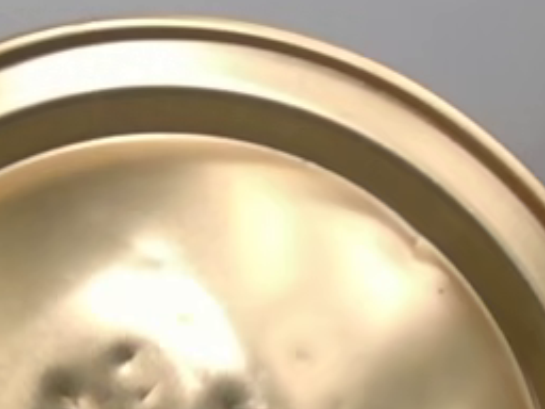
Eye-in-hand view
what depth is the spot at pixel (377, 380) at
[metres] 0.142
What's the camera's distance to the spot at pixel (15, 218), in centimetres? 14.4
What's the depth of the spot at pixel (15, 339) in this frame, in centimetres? 14.0
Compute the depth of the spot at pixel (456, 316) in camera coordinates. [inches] 5.7
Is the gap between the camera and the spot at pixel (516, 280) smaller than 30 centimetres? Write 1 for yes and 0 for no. 1
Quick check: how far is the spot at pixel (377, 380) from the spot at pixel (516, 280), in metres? 0.029
